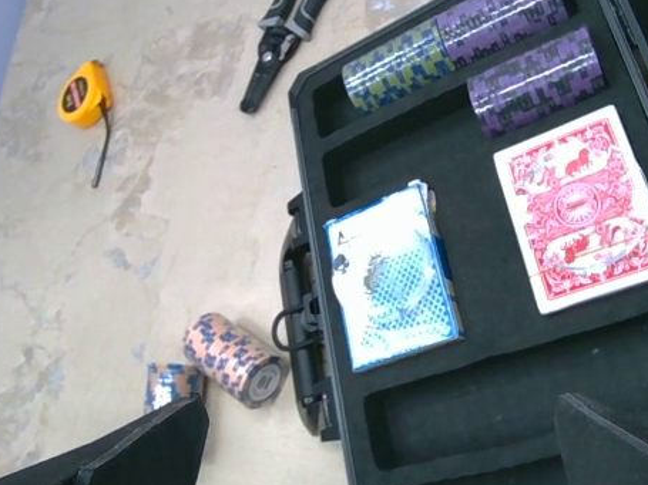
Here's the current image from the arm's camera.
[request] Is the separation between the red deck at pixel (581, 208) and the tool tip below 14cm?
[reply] No
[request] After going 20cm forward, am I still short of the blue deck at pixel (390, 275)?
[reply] No
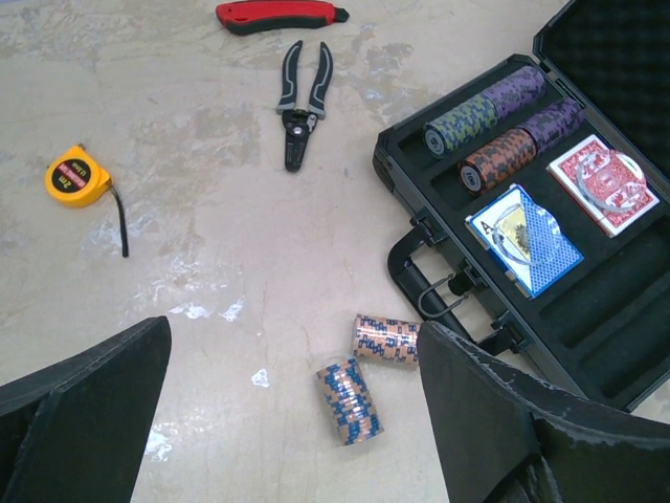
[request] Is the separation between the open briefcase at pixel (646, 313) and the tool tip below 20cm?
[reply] No
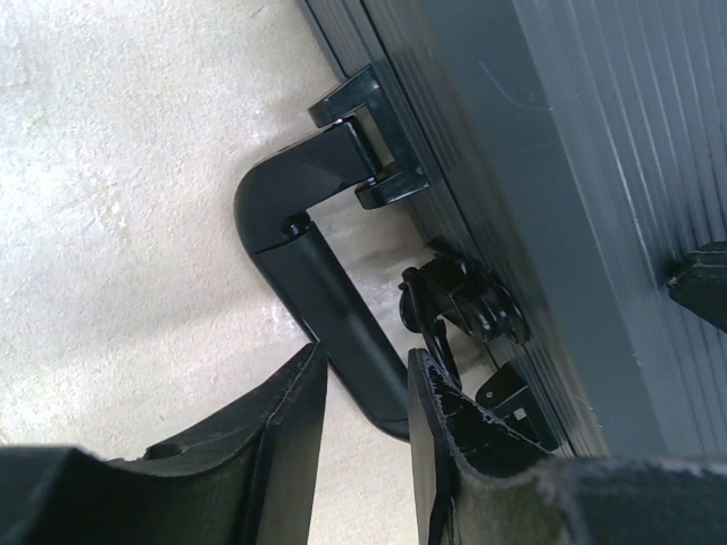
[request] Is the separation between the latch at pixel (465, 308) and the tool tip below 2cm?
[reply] No
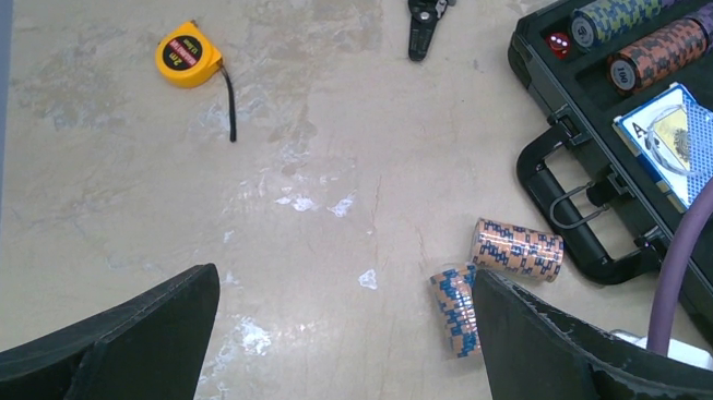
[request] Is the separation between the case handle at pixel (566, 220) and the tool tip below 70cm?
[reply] Yes
